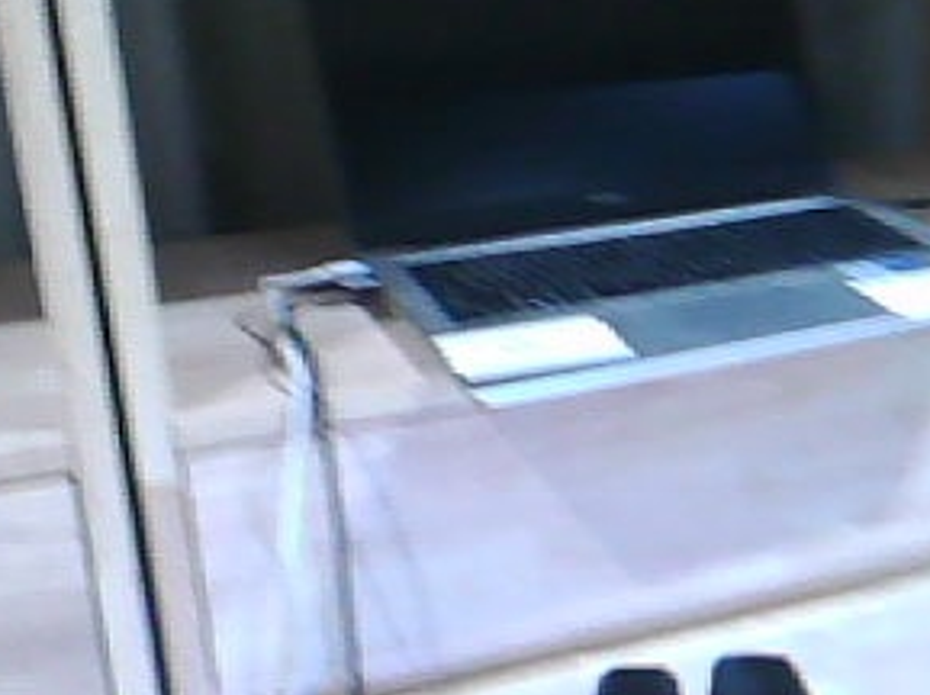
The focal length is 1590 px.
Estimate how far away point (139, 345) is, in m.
0.679
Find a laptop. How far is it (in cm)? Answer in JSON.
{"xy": [590, 197], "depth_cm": 92.9}
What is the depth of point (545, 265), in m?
0.852
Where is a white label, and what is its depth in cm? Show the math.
Position in the image: (555, 342)
Endpoints: (447, 361), (616, 333)
Apparent size = sqrt((616 - 447)^2 + (361 - 333)^2) = 171 px
Real size: about 8.2 cm
Distance = focal length * real size / apparent size = 1590 * 8.2 / 171 = 76.2 cm
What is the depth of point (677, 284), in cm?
82.0
